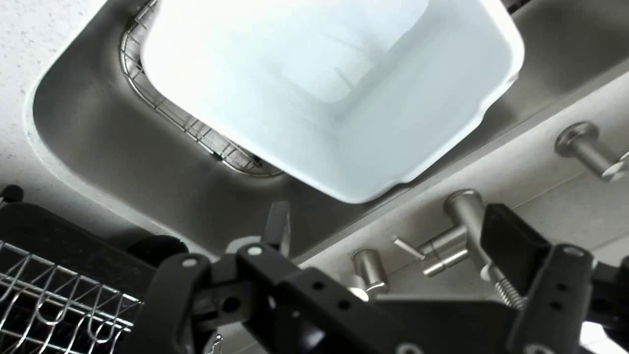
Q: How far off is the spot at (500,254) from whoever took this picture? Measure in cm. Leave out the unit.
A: 14.4
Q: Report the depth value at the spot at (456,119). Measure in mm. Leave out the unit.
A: 481
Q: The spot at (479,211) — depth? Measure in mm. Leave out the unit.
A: 482
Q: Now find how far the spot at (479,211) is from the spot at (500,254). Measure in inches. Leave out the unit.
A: 14.4
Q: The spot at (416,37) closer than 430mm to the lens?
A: no
